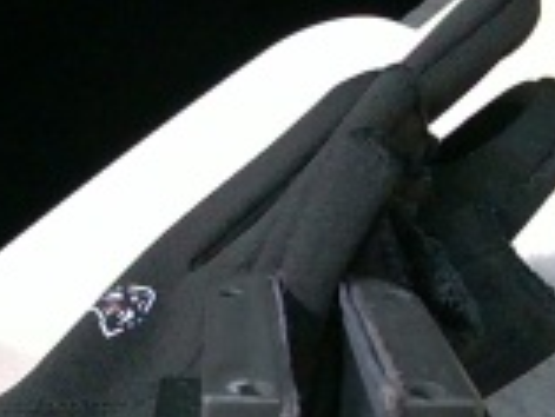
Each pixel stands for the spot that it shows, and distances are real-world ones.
A straight line from point column 489, row 351 to point column 51, row 305 would be 20cm long.
The camera sees point column 457, row 270 at a depth of 12cm.
The Euclidean distance from point column 404, row 376 to point column 482, row 341 measures 4cm.
Relative to the camera, point column 394, row 323 sits at a depth of 9cm.
The range from the camera to point column 404, row 376 is 8cm.
From where the picture was taken, point column 489, row 351 is about 12cm away.
